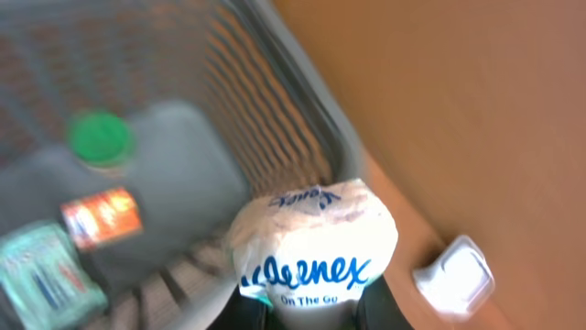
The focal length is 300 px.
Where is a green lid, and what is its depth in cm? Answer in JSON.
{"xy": [101, 137], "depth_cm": 36.6}
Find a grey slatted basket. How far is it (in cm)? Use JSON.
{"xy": [194, 65], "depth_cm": 42.6}
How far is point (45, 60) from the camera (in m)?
0.292
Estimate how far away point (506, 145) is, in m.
0.486
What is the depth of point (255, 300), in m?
0.069
